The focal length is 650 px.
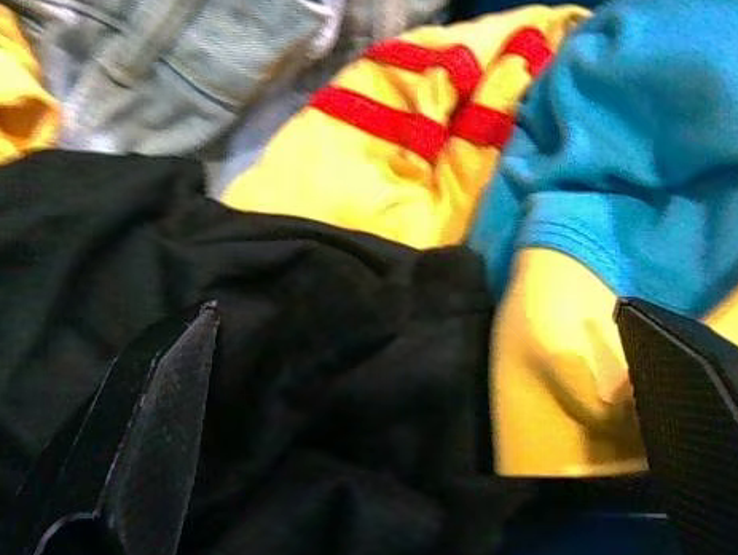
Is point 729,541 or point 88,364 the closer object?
point 729,541

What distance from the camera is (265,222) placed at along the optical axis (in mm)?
140

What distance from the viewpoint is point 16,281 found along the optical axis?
120mm

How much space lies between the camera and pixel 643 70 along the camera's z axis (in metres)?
0.147

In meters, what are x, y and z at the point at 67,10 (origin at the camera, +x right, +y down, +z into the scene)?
(-0.085, -0.075, 0.173)

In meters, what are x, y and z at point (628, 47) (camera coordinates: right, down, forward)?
(0.061, -0.054, 0.150)

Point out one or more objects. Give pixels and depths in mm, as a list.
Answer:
- black garment (235, 319): 118 mm

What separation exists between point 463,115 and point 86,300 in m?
0.120

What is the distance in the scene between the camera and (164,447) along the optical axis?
8.2 centimetres

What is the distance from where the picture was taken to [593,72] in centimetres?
15.7

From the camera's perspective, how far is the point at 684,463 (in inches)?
3.51

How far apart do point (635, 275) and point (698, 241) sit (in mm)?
15

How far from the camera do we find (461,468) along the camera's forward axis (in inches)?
4.87

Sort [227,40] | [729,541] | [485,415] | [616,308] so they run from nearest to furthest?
[729,541] < [616,308] < [485,415] < [227,40]

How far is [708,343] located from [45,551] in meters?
0.084

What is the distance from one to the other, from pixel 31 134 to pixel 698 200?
0.507 ft

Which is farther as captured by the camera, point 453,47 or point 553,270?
point 453,47

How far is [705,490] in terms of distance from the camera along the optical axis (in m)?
0.084
